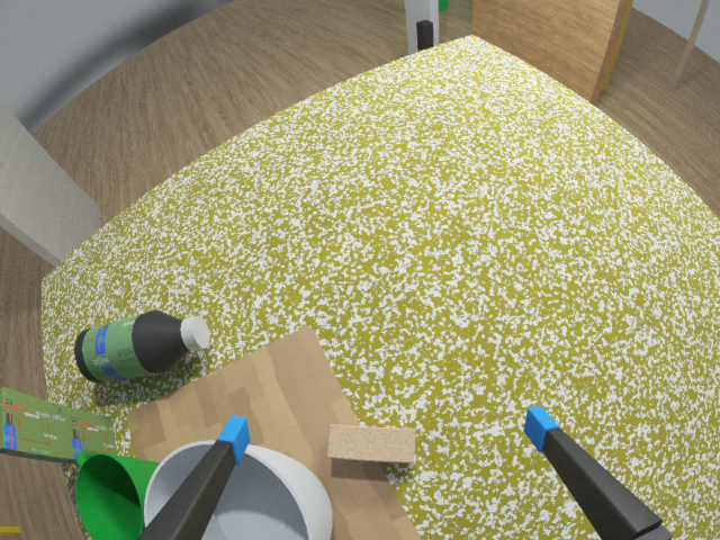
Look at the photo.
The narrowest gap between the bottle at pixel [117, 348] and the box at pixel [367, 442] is 133mm.
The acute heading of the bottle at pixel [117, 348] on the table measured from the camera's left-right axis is 12°.
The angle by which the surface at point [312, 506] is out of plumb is 1°.
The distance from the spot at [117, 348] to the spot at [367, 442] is 237mm.
